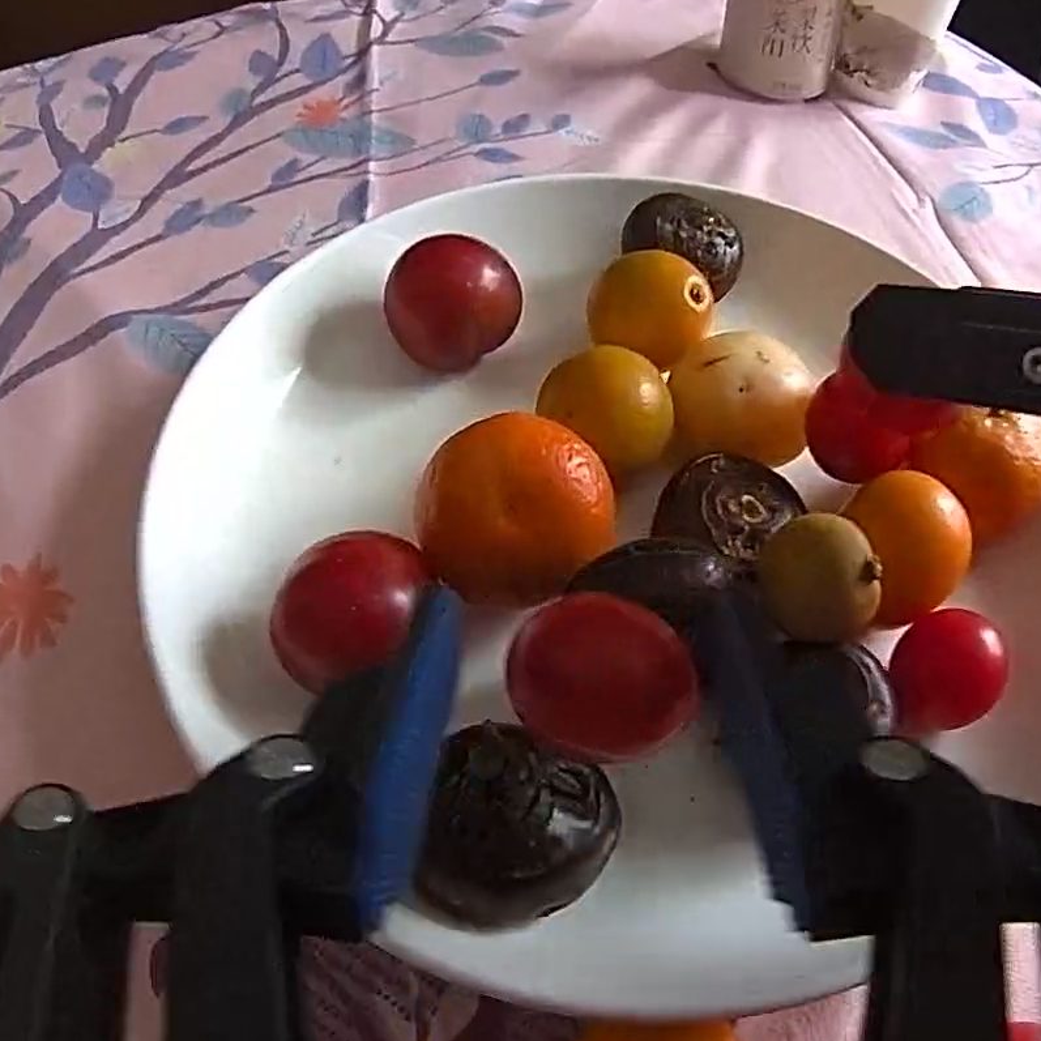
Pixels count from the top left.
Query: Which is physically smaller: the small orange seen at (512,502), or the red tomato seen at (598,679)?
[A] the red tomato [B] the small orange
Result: A
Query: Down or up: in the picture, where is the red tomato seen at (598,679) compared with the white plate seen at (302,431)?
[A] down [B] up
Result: A
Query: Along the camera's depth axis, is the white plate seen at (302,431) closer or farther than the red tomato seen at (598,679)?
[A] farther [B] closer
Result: A
